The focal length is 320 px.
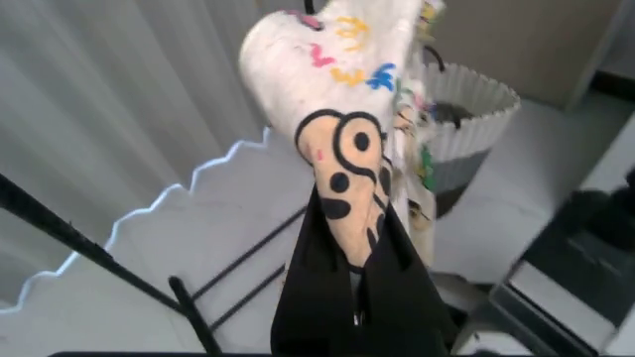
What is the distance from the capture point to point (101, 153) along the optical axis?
1.191 metres

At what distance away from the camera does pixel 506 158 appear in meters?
1.331

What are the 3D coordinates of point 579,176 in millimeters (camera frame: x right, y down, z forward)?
(1017, -16, 1226)

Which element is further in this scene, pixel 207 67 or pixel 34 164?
pixel 207 67

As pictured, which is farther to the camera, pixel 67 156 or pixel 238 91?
pixel 238 91

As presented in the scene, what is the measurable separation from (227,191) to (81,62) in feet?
2.310

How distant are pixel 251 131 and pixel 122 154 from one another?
1.855 ft

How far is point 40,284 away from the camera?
4.205ft

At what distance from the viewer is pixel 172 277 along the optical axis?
1.180 m

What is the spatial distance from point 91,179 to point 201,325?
2.293ft

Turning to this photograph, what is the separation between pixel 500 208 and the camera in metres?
1.179

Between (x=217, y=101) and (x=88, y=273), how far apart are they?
87.2 cm

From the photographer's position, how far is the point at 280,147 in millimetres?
1578

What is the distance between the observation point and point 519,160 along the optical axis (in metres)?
1.314

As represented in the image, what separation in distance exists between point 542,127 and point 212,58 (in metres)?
1.438

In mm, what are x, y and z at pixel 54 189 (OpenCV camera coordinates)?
(-934, 35, 1141)

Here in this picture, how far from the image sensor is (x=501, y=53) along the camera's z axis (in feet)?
4.981

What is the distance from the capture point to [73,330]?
114.1 cm

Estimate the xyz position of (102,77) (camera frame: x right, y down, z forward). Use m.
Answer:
(-0.709, -0.342, 1.064)

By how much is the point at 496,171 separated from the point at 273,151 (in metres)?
0.982

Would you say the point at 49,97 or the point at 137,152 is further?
the point at 137,152
